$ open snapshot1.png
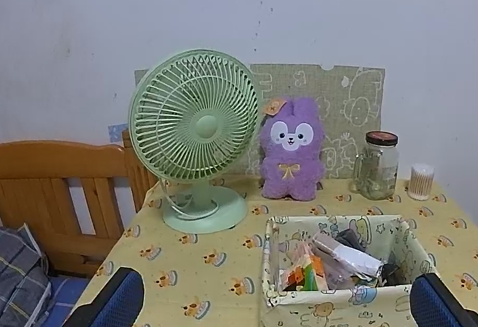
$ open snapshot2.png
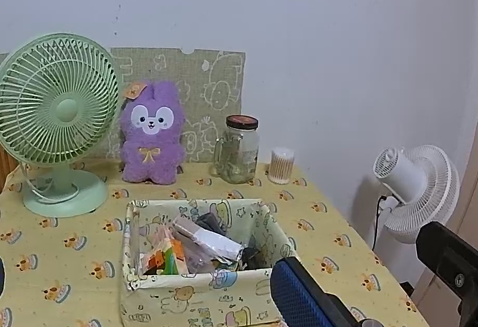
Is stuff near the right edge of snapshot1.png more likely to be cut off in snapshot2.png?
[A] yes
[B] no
B
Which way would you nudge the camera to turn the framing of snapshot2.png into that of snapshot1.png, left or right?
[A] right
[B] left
B
